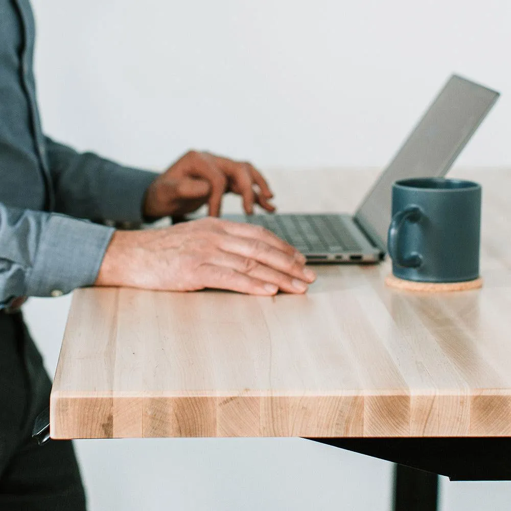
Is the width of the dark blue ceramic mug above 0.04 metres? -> yes
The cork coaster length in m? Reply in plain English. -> The longest visible dimension of the cork coaster is 0.09 metres.
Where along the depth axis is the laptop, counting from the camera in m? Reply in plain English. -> Along the camera's viewing axis, the laptop is 1.47 metres out.
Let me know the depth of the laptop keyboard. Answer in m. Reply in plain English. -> The distance from the camera to the laptop keyboard is 1.44 metres.
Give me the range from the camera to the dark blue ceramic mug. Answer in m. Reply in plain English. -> The distance between the lens and the dark blue ceramic mug is 1.21 metres.
